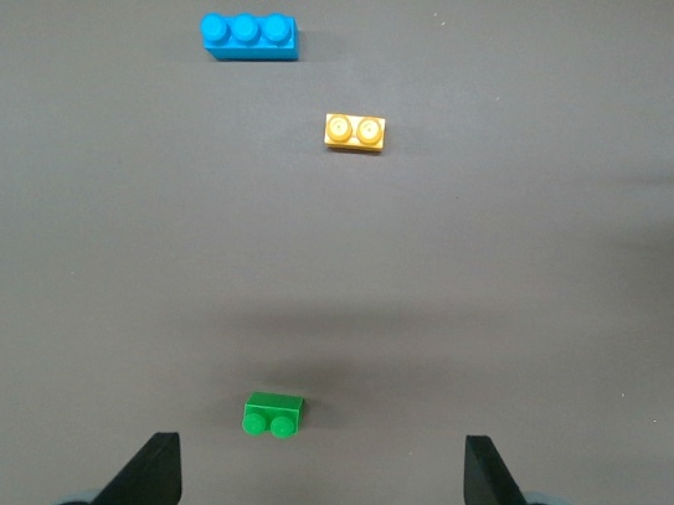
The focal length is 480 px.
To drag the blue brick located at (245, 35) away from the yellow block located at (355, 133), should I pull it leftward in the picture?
yes

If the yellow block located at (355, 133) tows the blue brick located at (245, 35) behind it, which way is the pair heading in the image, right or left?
right

